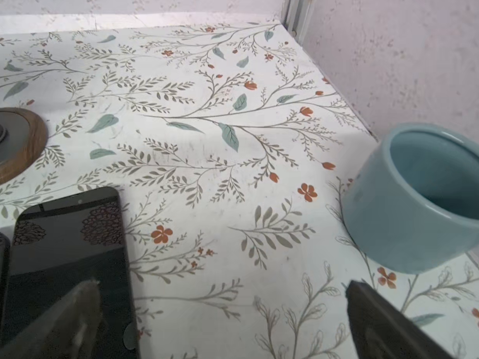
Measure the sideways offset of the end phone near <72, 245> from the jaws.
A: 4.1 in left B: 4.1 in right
A
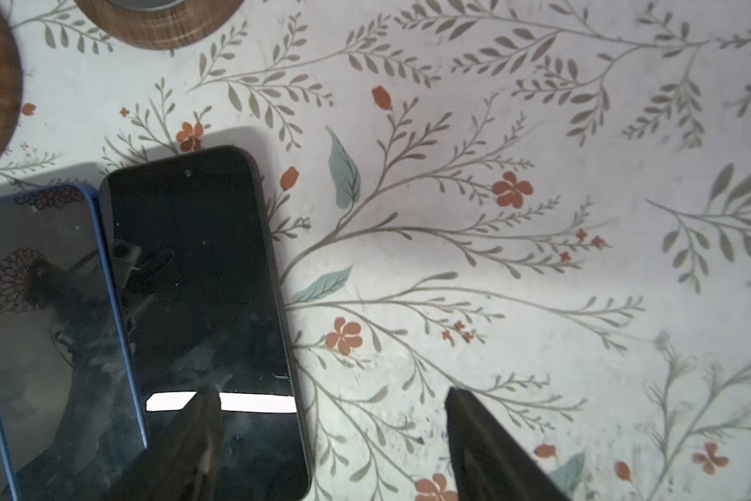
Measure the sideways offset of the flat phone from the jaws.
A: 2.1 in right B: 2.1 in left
B
